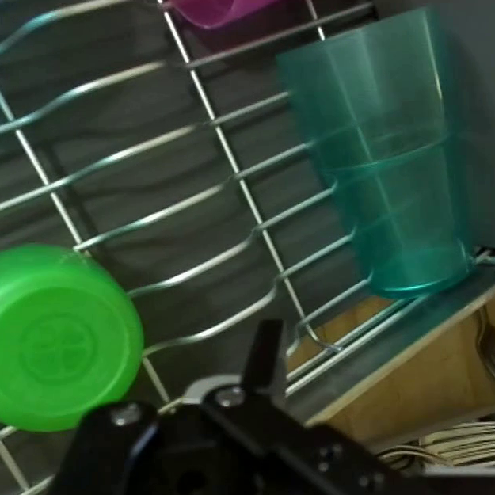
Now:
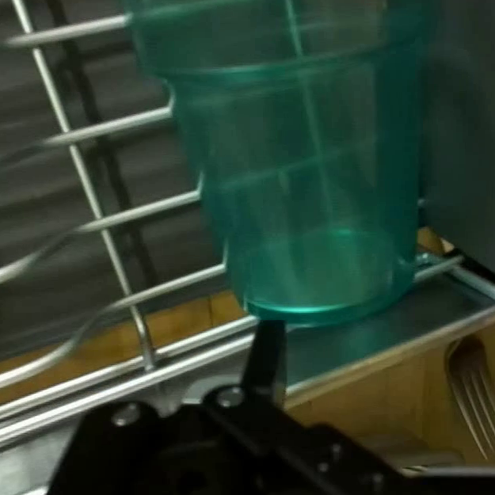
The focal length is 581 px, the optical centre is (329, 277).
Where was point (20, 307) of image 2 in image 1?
[236, 344]
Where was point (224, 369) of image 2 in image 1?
[385, 336]
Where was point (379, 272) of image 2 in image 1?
[459, 256]
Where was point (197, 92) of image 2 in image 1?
[360, 177]
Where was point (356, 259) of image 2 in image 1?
[447, 250]
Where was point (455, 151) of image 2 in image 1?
[472, 187]
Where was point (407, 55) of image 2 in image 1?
[453, 139]
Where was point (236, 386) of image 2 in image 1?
on the gripper
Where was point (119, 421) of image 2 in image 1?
on the gripper
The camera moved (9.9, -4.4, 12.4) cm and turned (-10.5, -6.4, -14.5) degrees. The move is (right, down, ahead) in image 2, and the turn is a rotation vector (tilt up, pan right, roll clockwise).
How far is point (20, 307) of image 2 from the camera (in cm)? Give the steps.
In image 1: (236, 344)
Lens distortion: small
With the camera's turn undone = (236, 344) rotated by (10.5, 6.4, 14.5) degrees = (301, 221)
Disparity in x = 301 - 20 = 281 px
Pixels from centre = 301 - 329 = -28 px
Depth = (focal length × move right - pixels from centre × move ahead) / disparity = (581 × 9.9 - (-28) × 12.4) / 281 = (5751.9 - (-347.2)) / 281 = 6099.1 / 281 = 21.7 cm
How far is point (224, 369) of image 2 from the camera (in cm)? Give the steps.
In image 1: (385, 336)
Lens distortion: small
With the camera's turn undone = (385, 336) rotated by (10.5, 6.4, 14.5) degrees = (447, 251)
Disparity in x = 447 - 224 = 223 px
Pixels from centre = 447 - 329 = 118 px
Depth = (focal length × move right - pixels from centre × move ahead) / disparity = (581 × 9.9 - 118 × 12.4) / 223 = (5751.9 - 1463.2) / 223 = 4288.7 / 223 = 19.2 cm
